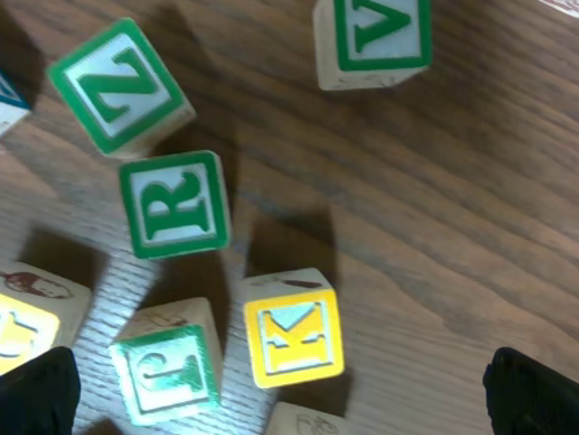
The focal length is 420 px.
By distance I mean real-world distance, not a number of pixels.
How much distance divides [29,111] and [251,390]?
5.25 inches

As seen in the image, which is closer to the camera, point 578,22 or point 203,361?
point 203,361

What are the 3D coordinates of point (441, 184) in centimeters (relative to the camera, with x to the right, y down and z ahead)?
(6.0, -1.3, 16.8)

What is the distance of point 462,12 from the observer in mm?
162

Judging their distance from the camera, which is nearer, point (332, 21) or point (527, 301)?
point (332, 21)

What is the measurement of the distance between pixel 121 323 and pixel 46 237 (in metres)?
0.042

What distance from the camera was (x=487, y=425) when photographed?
0.600 ft

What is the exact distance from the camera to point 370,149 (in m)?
0.163

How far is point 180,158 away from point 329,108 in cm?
6.3

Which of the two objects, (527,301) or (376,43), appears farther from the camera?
(527,301)

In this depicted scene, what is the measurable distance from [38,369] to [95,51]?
0.087 metres

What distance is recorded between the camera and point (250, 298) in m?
0.136

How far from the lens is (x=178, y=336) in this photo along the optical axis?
0.432ft

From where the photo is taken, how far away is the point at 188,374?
13.3cm

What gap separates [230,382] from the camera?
0.548 ft

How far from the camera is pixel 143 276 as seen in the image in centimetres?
15.8

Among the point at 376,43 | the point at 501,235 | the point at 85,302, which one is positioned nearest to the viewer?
the point at 376,43

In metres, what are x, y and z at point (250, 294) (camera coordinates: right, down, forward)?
(-0.013, 0.026, 0.141)

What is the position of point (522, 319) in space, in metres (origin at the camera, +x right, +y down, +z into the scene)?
(0.098, 0.043, 0.179)

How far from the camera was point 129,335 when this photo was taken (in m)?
0.133

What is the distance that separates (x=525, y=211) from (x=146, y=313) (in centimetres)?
15.5

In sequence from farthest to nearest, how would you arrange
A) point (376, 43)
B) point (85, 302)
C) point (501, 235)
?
point (501, 235), point (85, 302), point (376, 43)

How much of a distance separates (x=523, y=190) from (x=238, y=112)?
118mm
